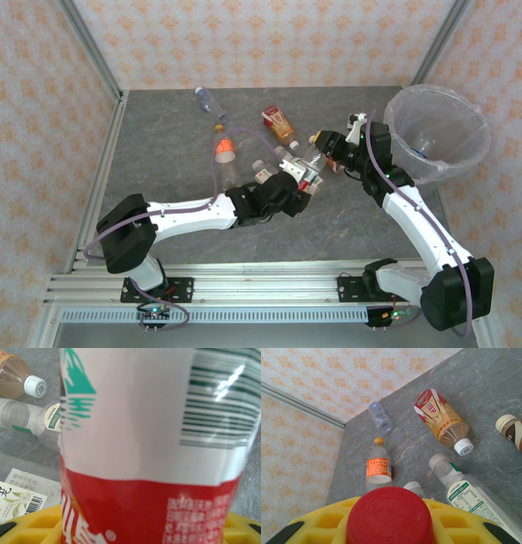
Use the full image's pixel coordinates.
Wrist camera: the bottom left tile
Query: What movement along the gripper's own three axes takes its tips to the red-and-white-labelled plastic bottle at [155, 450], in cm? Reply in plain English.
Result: Looks like 0.7 cm to the right, 5.0 cm up and 2.7 cm back.
